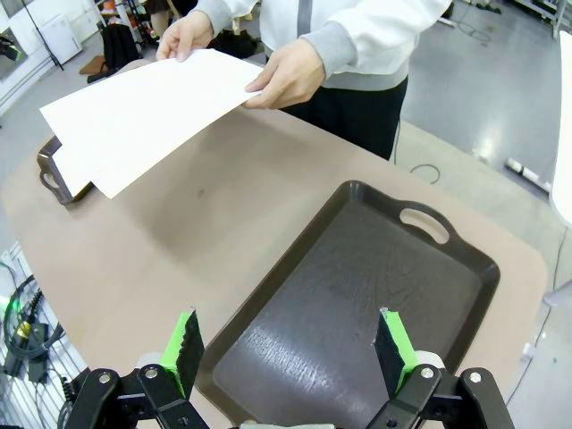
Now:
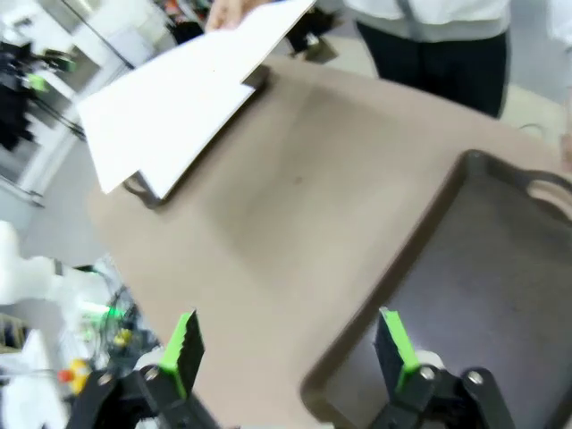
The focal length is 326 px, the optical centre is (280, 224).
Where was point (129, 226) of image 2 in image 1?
[41, 220]
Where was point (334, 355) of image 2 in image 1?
[224, 345]
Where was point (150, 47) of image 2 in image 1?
[78, 44]
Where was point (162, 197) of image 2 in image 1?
[74, 195]
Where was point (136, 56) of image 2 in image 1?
[63, 51]
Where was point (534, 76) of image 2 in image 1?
[439, 121]
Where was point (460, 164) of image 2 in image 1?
[341, 192]
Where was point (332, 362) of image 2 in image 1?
[221, 351]
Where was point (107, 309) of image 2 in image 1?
[10, 302]
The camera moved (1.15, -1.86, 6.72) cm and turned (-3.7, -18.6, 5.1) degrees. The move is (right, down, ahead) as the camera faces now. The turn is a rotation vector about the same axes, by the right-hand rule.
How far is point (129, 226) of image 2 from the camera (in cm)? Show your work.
Same point in image 1: (41, 220)
Lens distortion: too large to triangulate
Estimated depth ~ 64.5 cm
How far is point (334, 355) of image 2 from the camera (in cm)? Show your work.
Same point in image 1: (224, 345)
Lens distortion: too large to triangulate
Estimated depth ~ 36.7 cm
